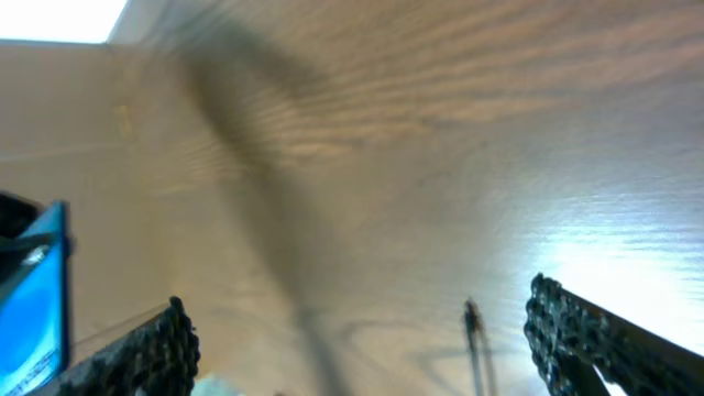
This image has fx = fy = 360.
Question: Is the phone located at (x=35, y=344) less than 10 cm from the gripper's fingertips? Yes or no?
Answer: no

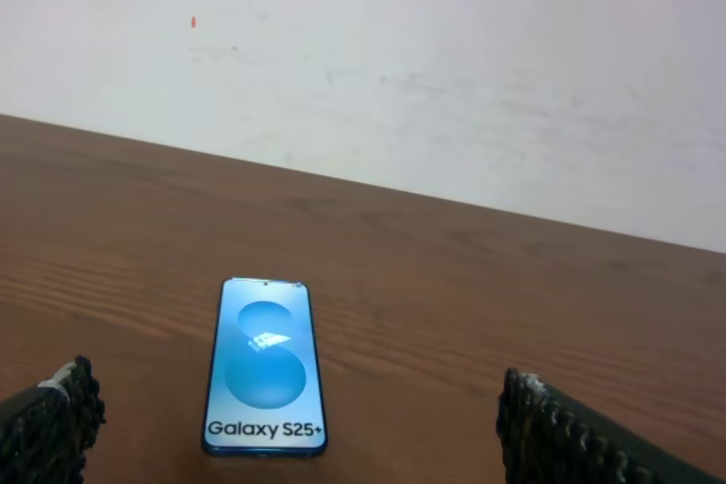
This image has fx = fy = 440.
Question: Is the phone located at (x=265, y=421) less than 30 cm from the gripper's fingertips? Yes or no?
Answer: yes

